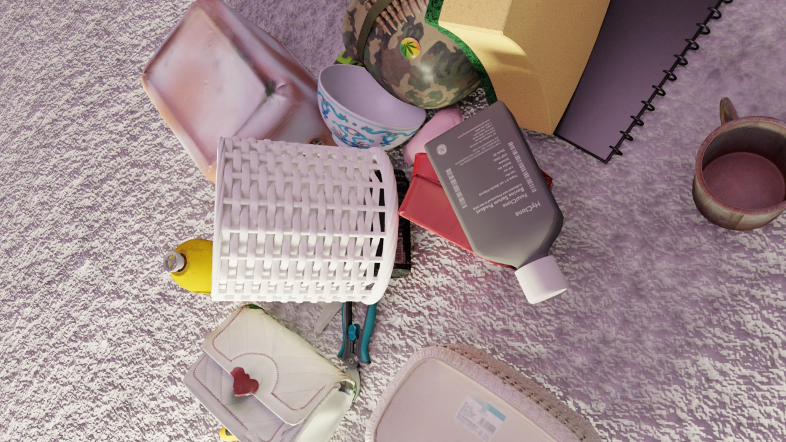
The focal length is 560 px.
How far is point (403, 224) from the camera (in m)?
0.70
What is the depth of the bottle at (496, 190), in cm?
50.7
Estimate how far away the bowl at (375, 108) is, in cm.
73.2
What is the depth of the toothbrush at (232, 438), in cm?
76.2
